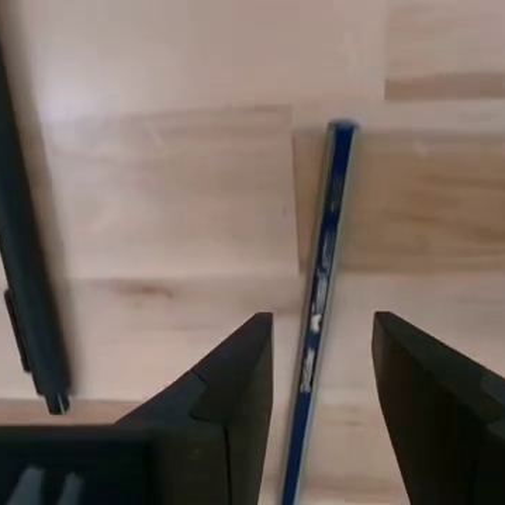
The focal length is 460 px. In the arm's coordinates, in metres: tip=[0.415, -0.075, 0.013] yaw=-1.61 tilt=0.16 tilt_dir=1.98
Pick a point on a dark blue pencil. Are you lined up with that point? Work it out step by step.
Dark blue pencil: at (322, 266)
Spot straight below the gripper: (332, 294)
Error right in the image ≈ -0.003 m
Error up in the image ≈ 0.008 m
Image right, in the arm's axes = (cos(yaw), sin(yaw)) = (cos(-1.61), sin(-1.61)) = (-0.039, -0.999)
Image up, in the arm's axes = (-sin(yaw), cos(yaw)) = (0.999, -0.039)
Move = error right * image right + error up * image up = -0.003 * (-0.039, -0.999) + 0.008 * (0.999, -0.039) = (0.008, 0.003) m
Goal = tip + move = (0.415, -0.075) + (0.008, 0.003) = (0.423, -0.072) m
Length of the move = sqrt(0.008^2 + 0.003^2) = 0.009 m
Lined up (within 0.02 m)? 0.009 < 0.02, so yes
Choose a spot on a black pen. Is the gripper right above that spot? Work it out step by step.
Black pen: at (0, 210)
Spot straight below the gripper: (332, 294)
Error right in the image ≈ -0.086 m
Error up in the image ≈ 0.024 m
Image right, in the arm's axes = (cos(yaw), sin(yaw)) = (cos(-1.61), sin(-1.61)) = (-0.039, -0.999)
Image up, in the arm's axes = (-sin(yaw), cos(yaw)) = (0.999, -0.039)
Move = error right * image right + error up * image up = -0.086 * (-0.039, -0.999) + 0.024 * (0.999, -0.039) = (0.027, 0.085) m
Goal = tip + move = (0.415, -0.075) + (0.027, 0.085) = (0.442, 0.010) m
Length of the move = sqrt(0.027^2 + 0.085^2) = 0.089 m
Lined up (within 0.02 m)? 0.089 >= 0.02, so no
